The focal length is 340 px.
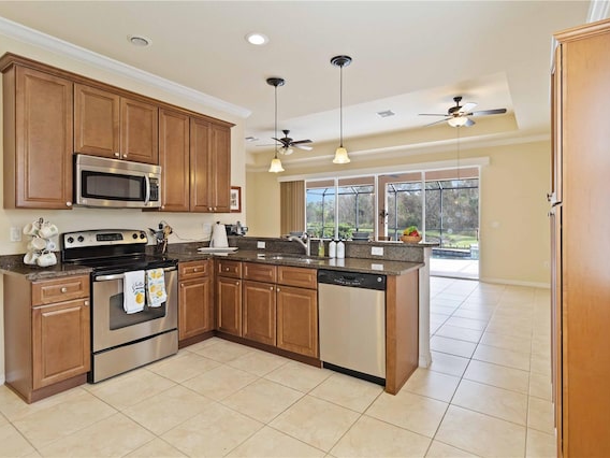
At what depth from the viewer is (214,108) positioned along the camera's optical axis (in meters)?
4.38

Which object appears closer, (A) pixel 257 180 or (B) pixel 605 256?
(B) pixel 605 256

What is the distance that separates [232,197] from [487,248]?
5.05 meters

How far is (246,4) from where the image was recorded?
2.42 meters

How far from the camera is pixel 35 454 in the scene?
1.88 meters

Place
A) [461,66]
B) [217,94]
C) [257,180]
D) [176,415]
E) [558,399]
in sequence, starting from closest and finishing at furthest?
[558,399] → [176,415] → [461,66] → [217,94] → [257,180]

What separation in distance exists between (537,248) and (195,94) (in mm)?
6204

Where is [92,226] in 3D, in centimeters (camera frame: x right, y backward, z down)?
(-199, -323, -2)

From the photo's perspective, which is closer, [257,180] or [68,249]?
[68,249]

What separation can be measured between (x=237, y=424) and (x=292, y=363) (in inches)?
37.2

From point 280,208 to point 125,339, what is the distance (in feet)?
23.3

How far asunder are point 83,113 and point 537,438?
13.2ft

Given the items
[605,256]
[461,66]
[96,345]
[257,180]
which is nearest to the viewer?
[605,256]

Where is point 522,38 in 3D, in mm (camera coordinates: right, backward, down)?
(1833, -2877, -1606)

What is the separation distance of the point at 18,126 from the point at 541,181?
23.9 ft

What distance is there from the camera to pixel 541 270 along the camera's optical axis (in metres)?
6.15

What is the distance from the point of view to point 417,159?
7.39m

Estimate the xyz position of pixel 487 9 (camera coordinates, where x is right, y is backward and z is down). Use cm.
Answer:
(132, -248, -159)

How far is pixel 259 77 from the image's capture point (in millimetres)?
3664

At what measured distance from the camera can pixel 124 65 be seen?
3.34 metres

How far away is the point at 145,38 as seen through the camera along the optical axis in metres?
2.86

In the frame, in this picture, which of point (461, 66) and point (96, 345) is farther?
point (461, 66)

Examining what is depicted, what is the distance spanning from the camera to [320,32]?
279 cm
